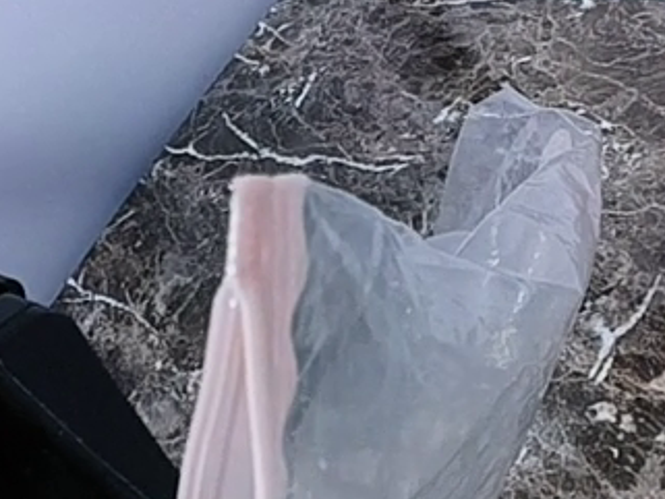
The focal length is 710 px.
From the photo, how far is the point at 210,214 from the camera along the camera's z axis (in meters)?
0.592

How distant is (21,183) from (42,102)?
81mm

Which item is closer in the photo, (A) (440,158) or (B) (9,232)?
(A) (440,158)

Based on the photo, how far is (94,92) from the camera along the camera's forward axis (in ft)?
2.172

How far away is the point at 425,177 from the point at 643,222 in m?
0.158

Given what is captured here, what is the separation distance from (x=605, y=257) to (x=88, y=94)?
50.3 centimetres

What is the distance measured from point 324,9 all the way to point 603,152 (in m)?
0.340

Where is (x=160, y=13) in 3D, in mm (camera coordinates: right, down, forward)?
(-170, -242, 680)

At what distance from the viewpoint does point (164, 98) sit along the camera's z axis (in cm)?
71.3

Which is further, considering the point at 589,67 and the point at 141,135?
the point at 141,135

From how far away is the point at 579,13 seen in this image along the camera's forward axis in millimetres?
490

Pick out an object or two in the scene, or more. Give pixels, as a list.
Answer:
- zipper strip [247,417]

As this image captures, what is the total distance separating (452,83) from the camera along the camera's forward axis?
20.53 inches

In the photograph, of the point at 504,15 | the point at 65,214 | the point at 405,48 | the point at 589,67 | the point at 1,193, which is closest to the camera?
the point at 589,67

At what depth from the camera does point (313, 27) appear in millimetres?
650

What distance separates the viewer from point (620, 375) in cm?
35.2

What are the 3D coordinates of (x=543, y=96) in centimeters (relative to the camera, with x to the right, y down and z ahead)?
(14.7, -10.6, 47.0)

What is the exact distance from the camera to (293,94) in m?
0.615
